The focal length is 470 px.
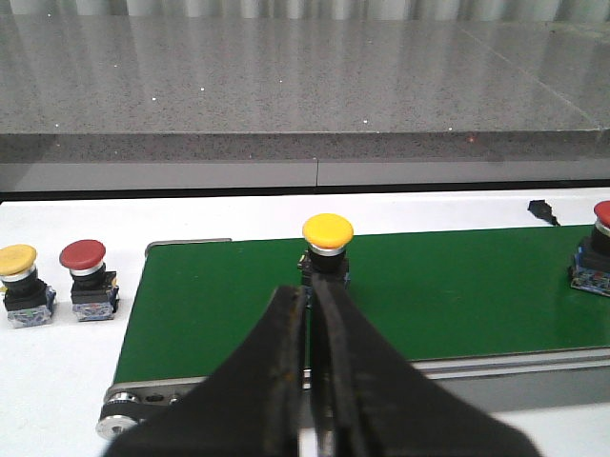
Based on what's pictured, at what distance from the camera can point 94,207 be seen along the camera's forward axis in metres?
0.61

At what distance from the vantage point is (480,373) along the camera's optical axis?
0.35 m

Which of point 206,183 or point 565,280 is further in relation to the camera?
point 206,183

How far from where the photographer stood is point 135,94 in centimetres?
68.2

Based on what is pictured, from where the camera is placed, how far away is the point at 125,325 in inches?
17.82

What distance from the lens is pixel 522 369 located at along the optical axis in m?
0.35

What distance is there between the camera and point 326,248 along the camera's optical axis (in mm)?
352

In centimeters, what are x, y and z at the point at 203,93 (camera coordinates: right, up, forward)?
(-15.1, 16.8, 69.2)

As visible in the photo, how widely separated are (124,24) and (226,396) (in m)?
1.12

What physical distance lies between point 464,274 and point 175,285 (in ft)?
0.83

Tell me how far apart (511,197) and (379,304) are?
1.172ft

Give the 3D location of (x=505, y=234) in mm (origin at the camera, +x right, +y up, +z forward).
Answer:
(198, -27, 465)

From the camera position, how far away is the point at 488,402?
1.234 feet

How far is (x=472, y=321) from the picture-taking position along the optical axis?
37.2cm

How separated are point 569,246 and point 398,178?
249 millimetres

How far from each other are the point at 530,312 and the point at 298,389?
1.160 ft

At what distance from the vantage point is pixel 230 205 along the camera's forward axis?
0.62 meters

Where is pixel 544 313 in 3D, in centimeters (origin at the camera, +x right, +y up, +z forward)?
(19.2, -8.6, 37.9)

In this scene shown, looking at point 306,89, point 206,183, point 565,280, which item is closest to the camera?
point 565,280

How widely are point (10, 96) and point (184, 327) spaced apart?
50.7 centimetres

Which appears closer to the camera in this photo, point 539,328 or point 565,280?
point 539,328

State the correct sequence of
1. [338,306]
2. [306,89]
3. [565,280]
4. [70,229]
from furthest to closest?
[306,89]
[70,229]
[565,280]
[338,306]

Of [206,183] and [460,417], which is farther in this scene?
[206,183]
